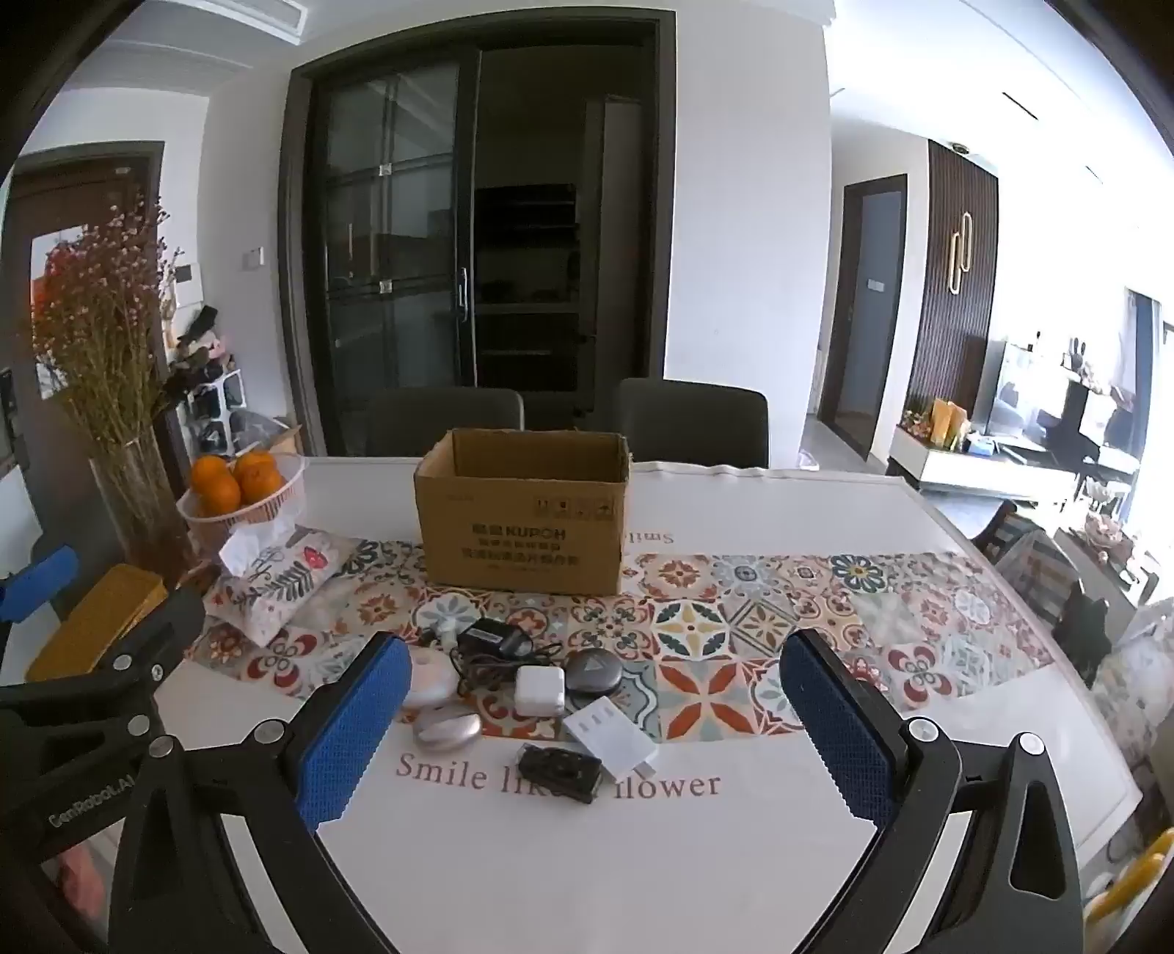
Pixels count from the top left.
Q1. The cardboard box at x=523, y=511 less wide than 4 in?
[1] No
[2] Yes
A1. [1] No

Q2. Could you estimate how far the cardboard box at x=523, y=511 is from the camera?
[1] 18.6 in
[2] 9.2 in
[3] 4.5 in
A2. [1] 18.6 in

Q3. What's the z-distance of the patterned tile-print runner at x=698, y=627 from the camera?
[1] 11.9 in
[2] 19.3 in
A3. [2] 19.3 in

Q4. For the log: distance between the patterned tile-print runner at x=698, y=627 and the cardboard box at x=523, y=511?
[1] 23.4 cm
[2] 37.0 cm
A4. [1] 23.4 cm

